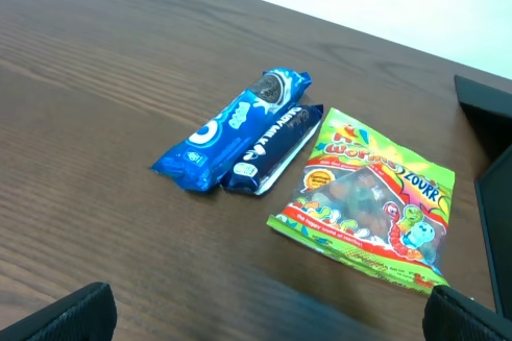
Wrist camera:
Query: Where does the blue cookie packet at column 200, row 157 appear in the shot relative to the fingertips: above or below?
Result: Above
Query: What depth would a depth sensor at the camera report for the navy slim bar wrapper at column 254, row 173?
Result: ~10.4 inches
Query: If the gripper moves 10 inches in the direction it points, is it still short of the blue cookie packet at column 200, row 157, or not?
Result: No
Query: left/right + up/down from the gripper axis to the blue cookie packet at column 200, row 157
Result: 1.9 inches to the left, 0.8 inches down
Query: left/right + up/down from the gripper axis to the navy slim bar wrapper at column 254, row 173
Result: 0.4 inches to the left, 1.5 inches down
